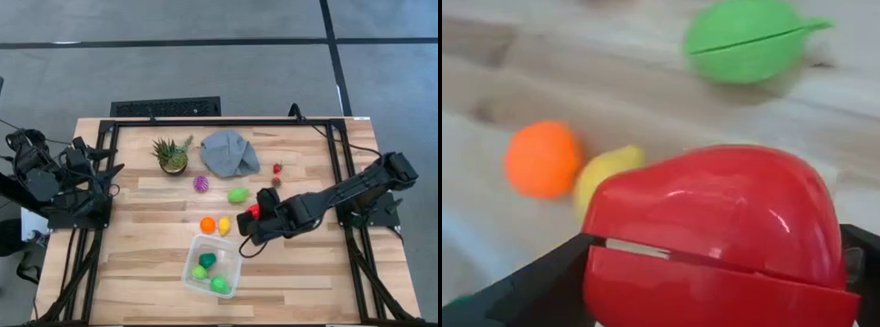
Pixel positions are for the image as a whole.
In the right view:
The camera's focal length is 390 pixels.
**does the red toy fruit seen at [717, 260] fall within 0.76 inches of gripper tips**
No.

